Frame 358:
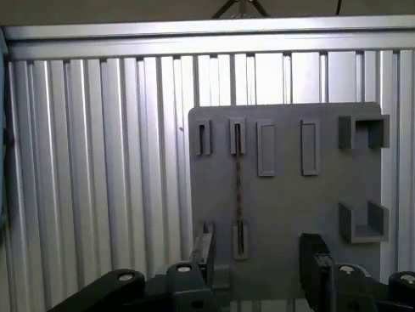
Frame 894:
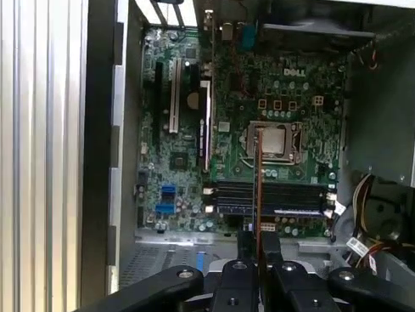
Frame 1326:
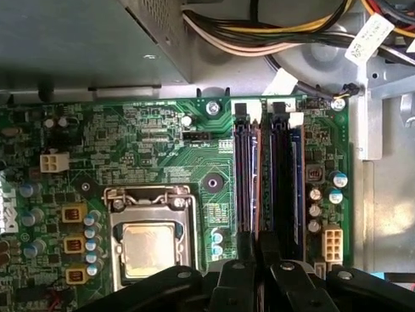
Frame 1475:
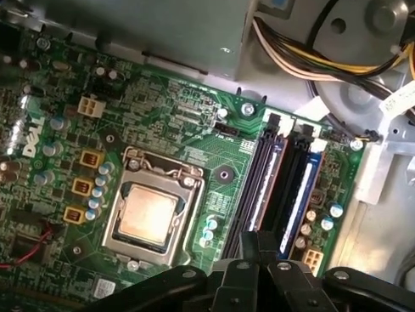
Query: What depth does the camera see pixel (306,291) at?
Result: Its depth is about 9.9 cm.
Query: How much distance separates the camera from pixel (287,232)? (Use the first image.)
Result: Somewhere near 36.4 cm.
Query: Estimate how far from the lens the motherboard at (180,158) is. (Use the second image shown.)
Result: 40.8 cm, roughly.
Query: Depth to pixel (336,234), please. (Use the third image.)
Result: I'd estimate 18.5 cm.
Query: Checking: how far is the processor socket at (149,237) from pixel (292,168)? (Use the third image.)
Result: About 9.1 cm, straight-line.
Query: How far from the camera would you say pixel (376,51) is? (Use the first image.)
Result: Depth: 34.8 cm.
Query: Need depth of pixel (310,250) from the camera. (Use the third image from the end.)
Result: Close to 42.3 cm.
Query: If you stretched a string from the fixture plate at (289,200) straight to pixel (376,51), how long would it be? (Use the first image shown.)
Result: Somewhere around 18.7 cm.
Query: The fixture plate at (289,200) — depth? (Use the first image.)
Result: That's 36.0 cm.
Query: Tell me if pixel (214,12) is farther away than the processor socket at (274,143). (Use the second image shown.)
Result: No
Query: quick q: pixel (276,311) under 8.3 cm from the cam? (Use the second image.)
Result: No
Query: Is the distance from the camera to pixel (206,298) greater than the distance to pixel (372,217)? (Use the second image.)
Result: No
